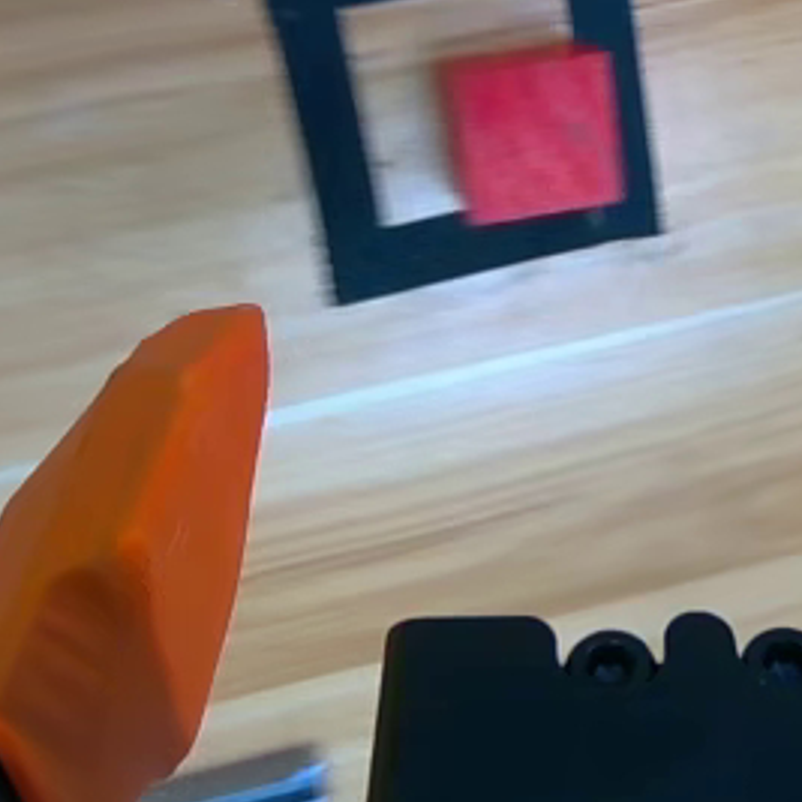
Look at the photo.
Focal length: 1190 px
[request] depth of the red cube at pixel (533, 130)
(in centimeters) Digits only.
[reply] 31.2
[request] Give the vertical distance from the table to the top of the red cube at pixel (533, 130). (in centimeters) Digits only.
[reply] 3.2
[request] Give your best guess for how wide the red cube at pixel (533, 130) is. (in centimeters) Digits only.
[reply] 4.3
